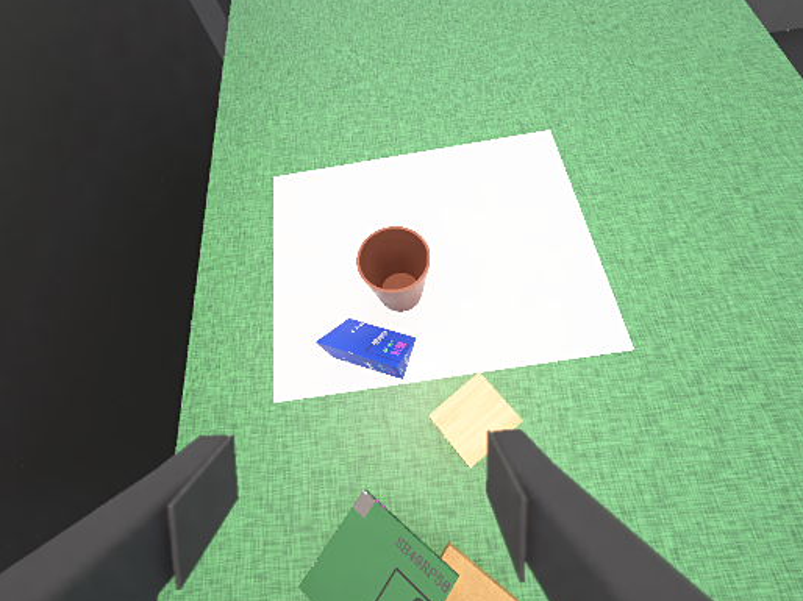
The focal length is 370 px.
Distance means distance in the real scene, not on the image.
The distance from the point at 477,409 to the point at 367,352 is 11.5 centimetres.
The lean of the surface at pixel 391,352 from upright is 35°.
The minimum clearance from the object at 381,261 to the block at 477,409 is 9.8 centimetres.
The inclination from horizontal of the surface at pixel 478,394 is 0°.
